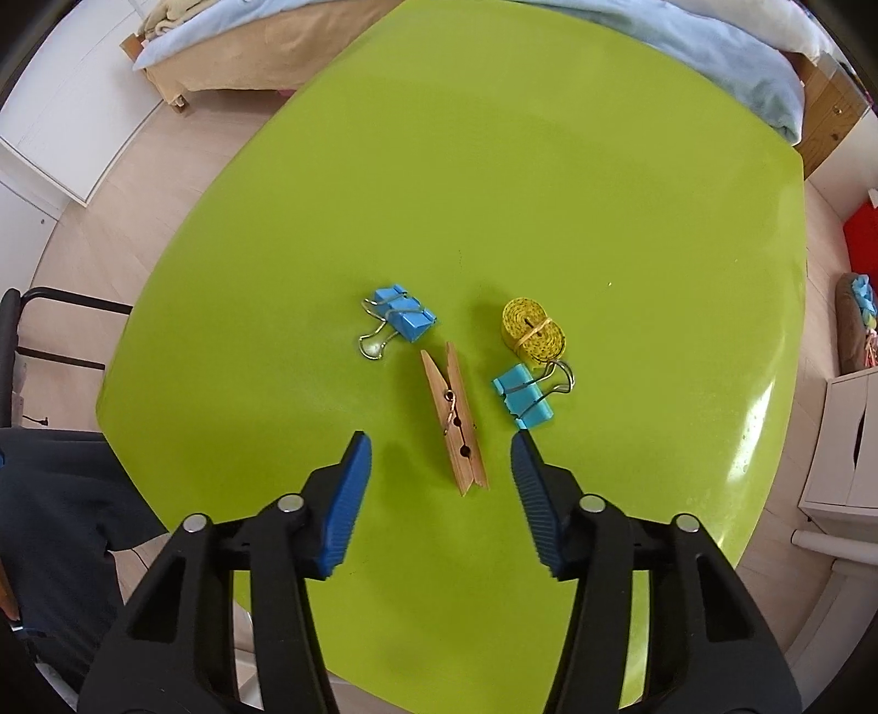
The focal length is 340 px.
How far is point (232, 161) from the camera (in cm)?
18.8
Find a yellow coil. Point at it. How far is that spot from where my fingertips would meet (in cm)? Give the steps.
Where the fingertips would meet: at (441, 449), depth ≈ 12.9 cm
Yellow coil: at (532, 335), depth ≈ 13.0 cm
Ahead = object depth - fingertip depth = 13.0 - 12.9 = 0.1 cm
Right of the fingertips ≈ 3.6 cm
Down from the fingertips ≈ -4.5 cm
Straight-line distance = √(ahead² + right² + down²) = √(0.1² + 3.6² + (-4.5)²) = 5.8 cm
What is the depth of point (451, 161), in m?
0.17
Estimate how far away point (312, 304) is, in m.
0.15
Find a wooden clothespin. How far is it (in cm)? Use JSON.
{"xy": [449, 397], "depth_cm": 13.0}
